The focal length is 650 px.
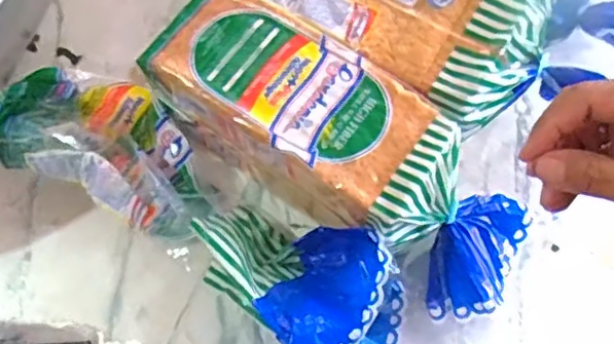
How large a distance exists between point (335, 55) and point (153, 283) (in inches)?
10.02

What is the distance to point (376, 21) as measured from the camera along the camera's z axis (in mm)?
555

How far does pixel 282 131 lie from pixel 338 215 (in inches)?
3.35

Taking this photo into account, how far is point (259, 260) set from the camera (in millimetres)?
547

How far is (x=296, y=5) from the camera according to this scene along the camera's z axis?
1.856 feet

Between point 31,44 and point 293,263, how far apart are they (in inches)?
13.92

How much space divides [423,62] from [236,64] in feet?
0.503

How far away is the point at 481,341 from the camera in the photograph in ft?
1.761

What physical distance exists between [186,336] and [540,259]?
1.046 ft

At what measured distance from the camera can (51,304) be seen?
576 millimetres

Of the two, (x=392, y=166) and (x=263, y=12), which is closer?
(x=392, y=166)

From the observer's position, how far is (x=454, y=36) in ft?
1.765

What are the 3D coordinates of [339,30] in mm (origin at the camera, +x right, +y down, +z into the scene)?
(28, -120, 556)

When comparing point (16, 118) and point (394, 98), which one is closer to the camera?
point (394, 98)

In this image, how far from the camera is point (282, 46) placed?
21.65 inches

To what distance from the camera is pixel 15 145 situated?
0.592 m

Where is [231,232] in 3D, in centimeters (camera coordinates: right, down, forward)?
(-6.2, 5.1, 54.6)

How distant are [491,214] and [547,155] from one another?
9.68 inches

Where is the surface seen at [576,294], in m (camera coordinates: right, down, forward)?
(0.237, 0.108, 0.554)

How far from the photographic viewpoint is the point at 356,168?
0.496 metres

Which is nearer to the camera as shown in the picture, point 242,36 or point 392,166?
point 392,166
